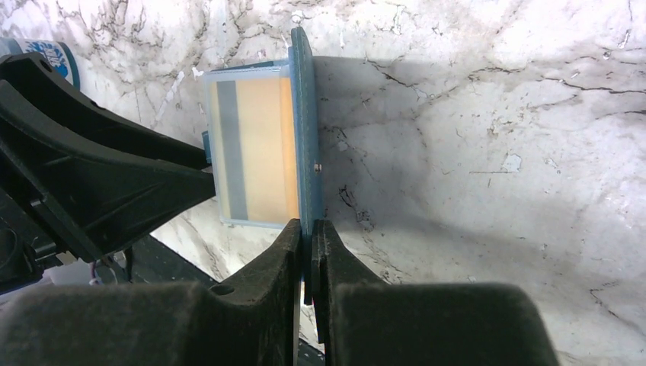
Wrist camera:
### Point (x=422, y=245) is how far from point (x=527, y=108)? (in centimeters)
7.9 centimeters

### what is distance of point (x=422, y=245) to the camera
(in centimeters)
16.8 centimeters

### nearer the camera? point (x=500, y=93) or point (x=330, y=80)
Point (x=500, y=93)

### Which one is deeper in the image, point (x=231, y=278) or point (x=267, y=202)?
Point (x=267, y=202)

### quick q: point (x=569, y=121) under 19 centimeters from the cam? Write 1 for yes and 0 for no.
1

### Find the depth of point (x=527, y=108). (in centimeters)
12.7 centimeters

